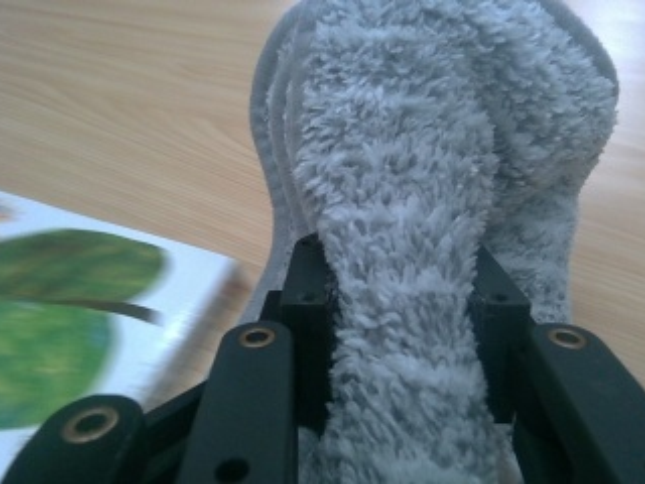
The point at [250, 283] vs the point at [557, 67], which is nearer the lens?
The point at [557, 67].
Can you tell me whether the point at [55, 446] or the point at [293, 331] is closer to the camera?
The point at [55, 446].
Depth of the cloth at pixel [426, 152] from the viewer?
8.1cm.
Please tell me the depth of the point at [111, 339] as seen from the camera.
17.0cm.
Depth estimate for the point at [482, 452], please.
6.9cm.
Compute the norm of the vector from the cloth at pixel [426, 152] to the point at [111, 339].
14.3cm.
